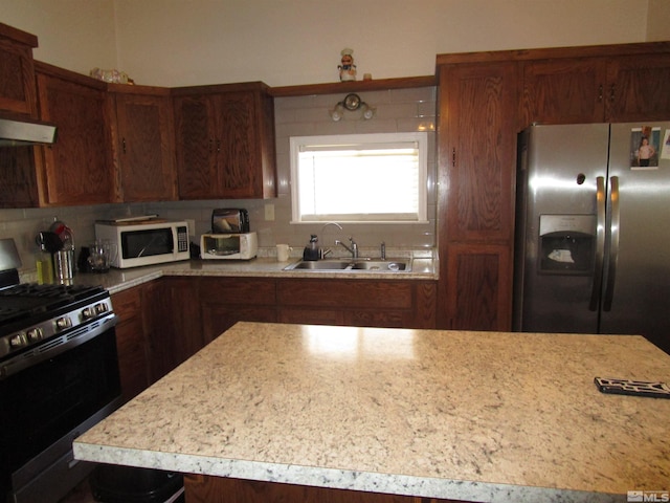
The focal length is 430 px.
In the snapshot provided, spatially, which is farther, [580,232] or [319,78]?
[319,78]

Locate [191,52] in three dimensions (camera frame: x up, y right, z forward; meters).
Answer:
(1.59, -1.15, 3.47)

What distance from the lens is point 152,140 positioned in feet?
10.2

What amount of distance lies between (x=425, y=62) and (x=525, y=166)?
1.20 metres

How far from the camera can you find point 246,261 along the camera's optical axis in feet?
10.8

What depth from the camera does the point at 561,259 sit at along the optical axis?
91.7 inches

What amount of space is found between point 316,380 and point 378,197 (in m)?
2.42

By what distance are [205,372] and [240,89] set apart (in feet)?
7.92

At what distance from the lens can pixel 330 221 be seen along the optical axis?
3.43 meters

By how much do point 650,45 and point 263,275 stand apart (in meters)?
2.61

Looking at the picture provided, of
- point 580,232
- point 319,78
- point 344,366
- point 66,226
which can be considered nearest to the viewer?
point 344,366

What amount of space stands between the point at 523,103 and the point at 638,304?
4.13 ft

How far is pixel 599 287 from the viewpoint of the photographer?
2248 millimetres

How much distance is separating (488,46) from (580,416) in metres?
2.83

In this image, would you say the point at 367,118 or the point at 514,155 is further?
the point at 367,118

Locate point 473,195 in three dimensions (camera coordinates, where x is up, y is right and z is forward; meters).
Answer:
(0.34, 0.84, 2.62)

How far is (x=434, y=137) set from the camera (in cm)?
318

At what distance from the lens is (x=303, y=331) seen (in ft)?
4.92

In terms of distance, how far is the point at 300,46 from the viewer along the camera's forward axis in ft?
10.8

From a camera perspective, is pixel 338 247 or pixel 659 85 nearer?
pixel 659 85

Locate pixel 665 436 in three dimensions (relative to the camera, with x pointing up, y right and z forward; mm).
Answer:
(-356, 636, 836)

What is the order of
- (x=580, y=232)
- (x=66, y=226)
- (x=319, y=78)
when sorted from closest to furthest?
(x=580, y=232) → (x=66, y=226) → (x=319, y=78)

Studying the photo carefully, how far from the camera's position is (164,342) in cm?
297
